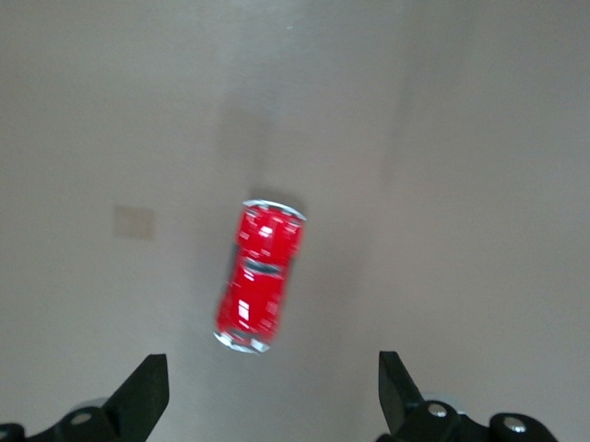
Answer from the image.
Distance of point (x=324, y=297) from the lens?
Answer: 288 mm
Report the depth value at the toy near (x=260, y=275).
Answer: 253 mm
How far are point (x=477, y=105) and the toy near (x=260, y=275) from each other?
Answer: 203 mm
